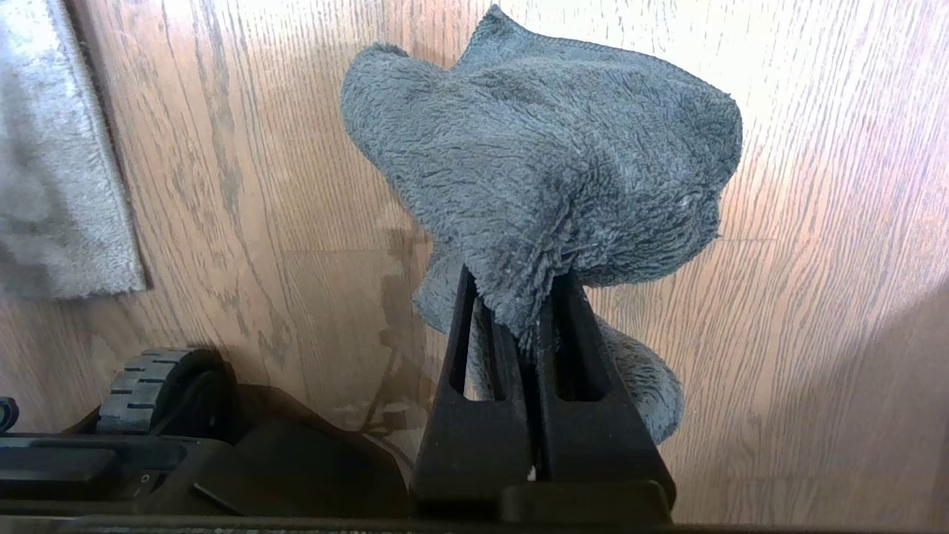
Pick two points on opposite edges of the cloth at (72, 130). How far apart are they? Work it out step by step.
Physical size ≈ 26.5 cm
Edges: (72, 30), (72, 297)
Size in pixels = 297 - 30 = 267 px
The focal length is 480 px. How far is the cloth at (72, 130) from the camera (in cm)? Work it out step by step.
Distance from the camera = focal length · physical size / size in pixels = 480 · 26.5 / 267 = 47.6 cm
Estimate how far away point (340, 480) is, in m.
0.471
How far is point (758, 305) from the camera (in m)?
0.476
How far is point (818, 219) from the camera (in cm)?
44.0
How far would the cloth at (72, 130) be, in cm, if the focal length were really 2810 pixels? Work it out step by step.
Distance from the camera = focal length · physical size / size in pixels = 2810 · 26.5 / 267 = 278.9 cm
